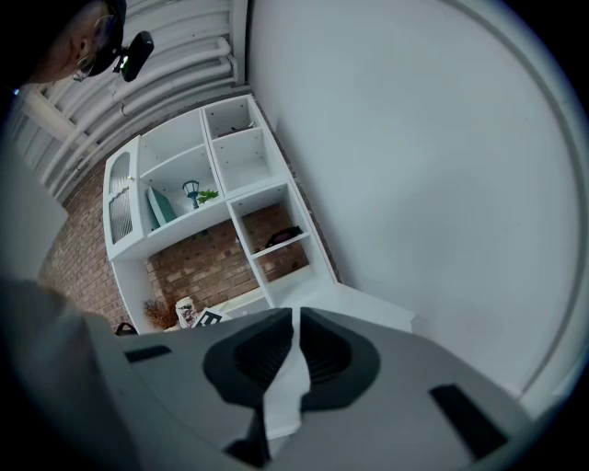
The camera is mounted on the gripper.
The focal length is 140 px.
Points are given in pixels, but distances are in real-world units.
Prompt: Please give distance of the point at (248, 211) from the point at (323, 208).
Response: 42.1 cm.

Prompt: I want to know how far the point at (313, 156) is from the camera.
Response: 66.9 cm.

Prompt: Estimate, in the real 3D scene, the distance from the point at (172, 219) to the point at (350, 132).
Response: 88.3 cm.

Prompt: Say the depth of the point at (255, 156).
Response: 77.9 cm.

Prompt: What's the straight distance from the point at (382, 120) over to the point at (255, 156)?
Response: 71.7 cm.

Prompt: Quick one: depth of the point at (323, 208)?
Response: 79.6 cm.

